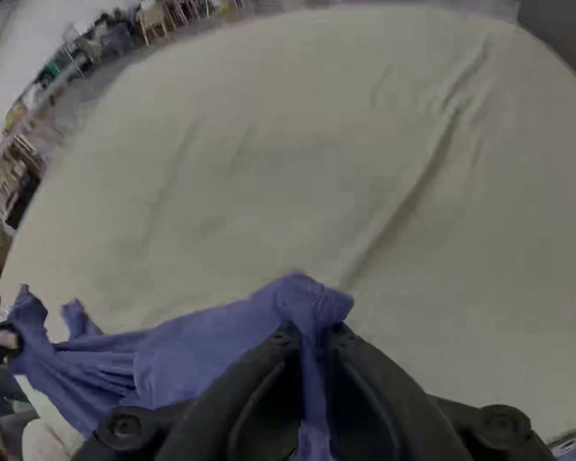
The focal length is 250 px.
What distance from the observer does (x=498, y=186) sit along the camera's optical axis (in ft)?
0.855

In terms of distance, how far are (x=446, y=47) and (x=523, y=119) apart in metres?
0.294

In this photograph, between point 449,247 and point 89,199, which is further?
point 89,199

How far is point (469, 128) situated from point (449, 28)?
1.673 ft

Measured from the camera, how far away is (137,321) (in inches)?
12.50

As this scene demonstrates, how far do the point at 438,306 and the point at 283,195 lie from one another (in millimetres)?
238

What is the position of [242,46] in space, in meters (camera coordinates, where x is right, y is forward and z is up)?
(-0.162, 0.668, 0.588)

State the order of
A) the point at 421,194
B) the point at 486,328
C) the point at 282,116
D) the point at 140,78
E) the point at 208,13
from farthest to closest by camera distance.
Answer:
1. the point at 208,13
2. the point at 140,78
3. the point at 282,116
4. the point at 421,194
5. the point at 486,328

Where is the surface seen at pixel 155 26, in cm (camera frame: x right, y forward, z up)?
(-284.8, 361.3, 408.5)

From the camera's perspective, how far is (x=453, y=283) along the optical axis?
23.4 centimetres

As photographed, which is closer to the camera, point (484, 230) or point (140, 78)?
point (484, 230)

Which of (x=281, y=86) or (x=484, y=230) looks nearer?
(x=484, y=230)

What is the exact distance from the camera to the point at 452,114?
33.1 centimetres

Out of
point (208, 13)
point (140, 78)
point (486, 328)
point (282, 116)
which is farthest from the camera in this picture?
point (208, 13)

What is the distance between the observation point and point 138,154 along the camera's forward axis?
51.3cm

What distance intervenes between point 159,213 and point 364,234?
330 millimetres

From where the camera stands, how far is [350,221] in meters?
0.299

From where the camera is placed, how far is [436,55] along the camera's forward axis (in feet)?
1.379

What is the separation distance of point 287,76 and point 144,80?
0.716 meters

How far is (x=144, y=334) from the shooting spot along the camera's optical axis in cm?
29.9

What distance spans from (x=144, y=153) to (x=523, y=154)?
0.737 metres

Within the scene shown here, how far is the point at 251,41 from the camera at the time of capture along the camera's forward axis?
67.6 centimetres

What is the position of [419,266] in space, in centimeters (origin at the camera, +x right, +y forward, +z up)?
(14.5, 25.3, -4.1)
